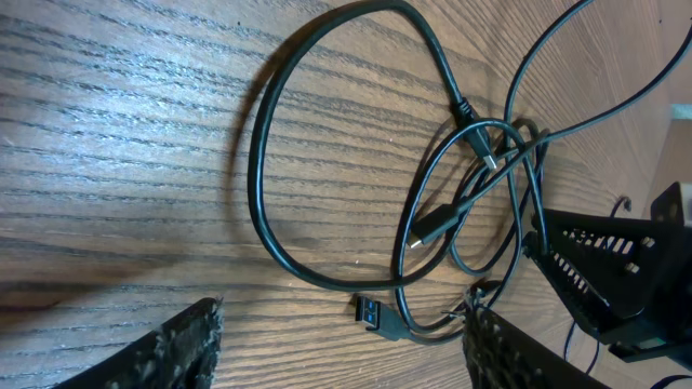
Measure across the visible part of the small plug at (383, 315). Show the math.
True size ≈ 1.4 cm
Endpoints: (376, 331), (387, 306)
Size in pixels = √((387 − 376)² + (331 − 306)²) = 27 px
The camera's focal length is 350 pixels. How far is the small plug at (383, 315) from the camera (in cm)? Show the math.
Distance = focal length × true size / size in pixels = 350 × 1.4 / 27 = 18.1 cm
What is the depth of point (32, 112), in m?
0.079
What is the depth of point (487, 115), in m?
0.218
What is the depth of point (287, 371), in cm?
14.9
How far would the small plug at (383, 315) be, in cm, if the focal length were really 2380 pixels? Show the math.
Distance = focal length × true size / size in pixels = 2380 × 1.4 / 27 = 123.4 cm
